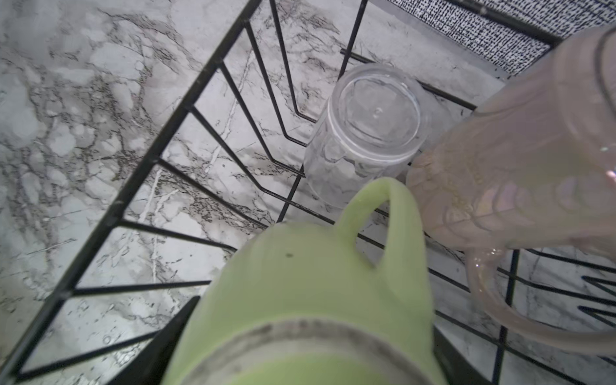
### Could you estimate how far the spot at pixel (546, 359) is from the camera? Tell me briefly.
Depth: 0.200 m.

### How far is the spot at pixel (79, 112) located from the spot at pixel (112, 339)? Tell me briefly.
Straight line: 0.200 m.

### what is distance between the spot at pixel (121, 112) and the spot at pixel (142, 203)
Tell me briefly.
Estimated: 0.093 m.

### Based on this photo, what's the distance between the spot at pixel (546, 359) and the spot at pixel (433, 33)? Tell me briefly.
About 0.337 m.

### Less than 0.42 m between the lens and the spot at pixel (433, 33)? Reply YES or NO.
YES

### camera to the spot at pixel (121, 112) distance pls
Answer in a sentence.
That's 0.207 m.

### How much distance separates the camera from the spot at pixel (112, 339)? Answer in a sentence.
I'd estimate 0.167 m.

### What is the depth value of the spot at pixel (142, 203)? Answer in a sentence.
It's about 0.191 m away.

